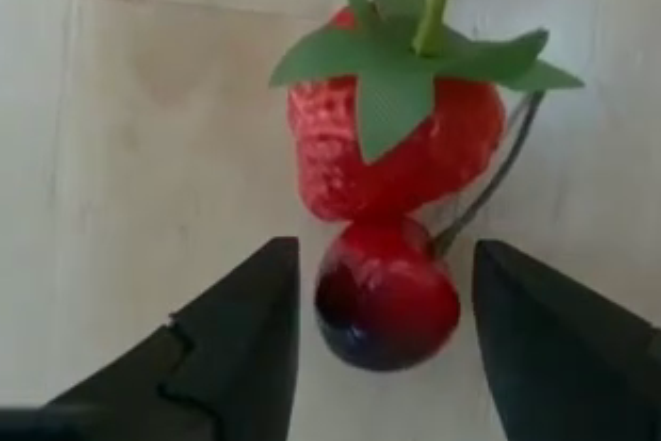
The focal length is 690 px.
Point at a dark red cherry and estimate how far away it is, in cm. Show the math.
Location: (387, 305)
Edges: (347, 228), (415, 364)
Size in the image = √((415 - 347)² + (364 - 228)²) = 152 px
Actual size ≈ 2.2 cm
Distance from the camera = focal length × actual size / size in the image = 690 × 2.2 / 152 = 10.0 cm
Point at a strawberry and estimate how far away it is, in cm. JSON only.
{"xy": [397, 139], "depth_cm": 9.2}
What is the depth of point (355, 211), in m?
0.103
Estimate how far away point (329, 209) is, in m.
0.104
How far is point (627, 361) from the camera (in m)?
0.066
